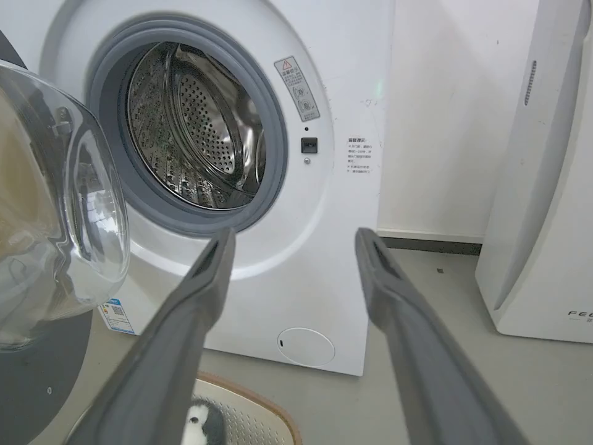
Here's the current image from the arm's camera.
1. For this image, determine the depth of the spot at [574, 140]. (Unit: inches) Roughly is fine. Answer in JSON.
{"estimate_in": 18}
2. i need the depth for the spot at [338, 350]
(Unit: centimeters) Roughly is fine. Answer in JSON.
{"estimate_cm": 58}
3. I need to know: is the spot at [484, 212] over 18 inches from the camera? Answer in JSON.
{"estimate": true}
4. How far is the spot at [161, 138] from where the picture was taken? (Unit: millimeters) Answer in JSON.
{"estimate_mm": 795}
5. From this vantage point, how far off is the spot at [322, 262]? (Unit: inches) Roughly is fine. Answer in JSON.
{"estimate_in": 19}
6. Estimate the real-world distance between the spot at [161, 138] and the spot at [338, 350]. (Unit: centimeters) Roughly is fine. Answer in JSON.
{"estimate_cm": 68}
